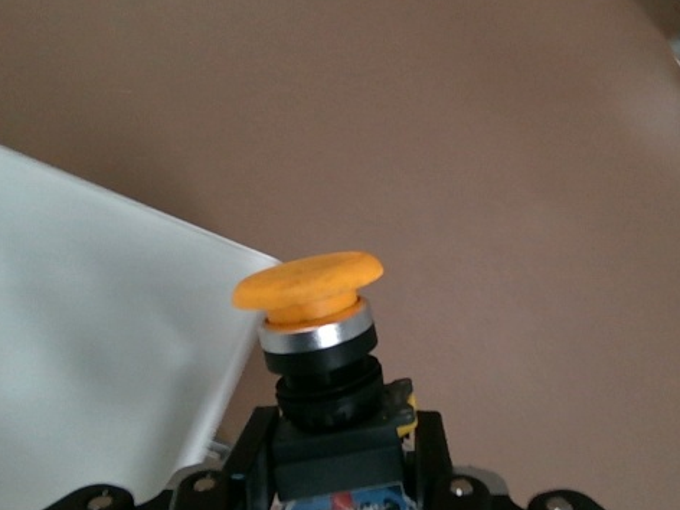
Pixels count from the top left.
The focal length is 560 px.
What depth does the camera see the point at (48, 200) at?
307 millimetres
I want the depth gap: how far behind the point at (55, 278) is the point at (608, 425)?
199 millimetres
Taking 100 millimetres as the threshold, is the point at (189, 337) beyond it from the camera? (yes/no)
yes
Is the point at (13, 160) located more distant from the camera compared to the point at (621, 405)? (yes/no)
no
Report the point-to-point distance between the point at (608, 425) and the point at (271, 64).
465 millimetres
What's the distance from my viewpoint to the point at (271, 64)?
517 millimetres
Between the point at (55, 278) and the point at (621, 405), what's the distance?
485 millimetres
